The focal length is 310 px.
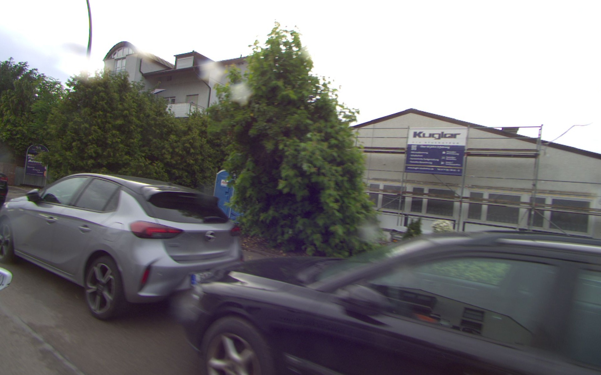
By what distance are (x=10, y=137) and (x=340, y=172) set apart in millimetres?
19639

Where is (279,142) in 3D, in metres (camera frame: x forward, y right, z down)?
(6.38, -0.47, -1.06)

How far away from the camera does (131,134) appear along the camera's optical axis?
39.4 ft

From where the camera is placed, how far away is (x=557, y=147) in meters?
12.6

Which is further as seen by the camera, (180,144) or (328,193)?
(180,144)

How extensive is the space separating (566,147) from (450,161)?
168 inches

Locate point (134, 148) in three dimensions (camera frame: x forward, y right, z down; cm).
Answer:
(1205, -653, -177)

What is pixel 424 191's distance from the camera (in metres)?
15.0

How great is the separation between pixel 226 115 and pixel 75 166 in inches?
303

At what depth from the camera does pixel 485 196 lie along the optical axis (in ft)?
44.9

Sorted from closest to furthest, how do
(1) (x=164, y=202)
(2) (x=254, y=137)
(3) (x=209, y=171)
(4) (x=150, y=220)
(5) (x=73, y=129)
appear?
(4) (x=150, y=220) → (1) (x=164, y=202) → (2) (x=254, y=137) → (5) (x=73, y=129) → (3) (x=209, y=171)

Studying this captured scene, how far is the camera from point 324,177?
5925mm

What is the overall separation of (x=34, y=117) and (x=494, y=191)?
24.6 metres

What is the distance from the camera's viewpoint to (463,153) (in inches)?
521

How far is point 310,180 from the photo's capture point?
20.8 feet

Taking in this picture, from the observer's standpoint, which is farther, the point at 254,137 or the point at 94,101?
the point at 94,101

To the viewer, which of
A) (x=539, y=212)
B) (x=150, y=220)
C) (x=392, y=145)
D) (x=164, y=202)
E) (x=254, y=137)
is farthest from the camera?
(x=392, y=145)

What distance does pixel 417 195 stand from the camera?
1412 cm

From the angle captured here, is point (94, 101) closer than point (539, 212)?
Yes

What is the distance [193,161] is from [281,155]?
8.94 meters

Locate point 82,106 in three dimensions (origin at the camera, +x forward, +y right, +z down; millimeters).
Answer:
(11255, -8003, -3138)

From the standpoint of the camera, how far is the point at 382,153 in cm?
1575

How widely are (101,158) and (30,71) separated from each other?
53.6 ft
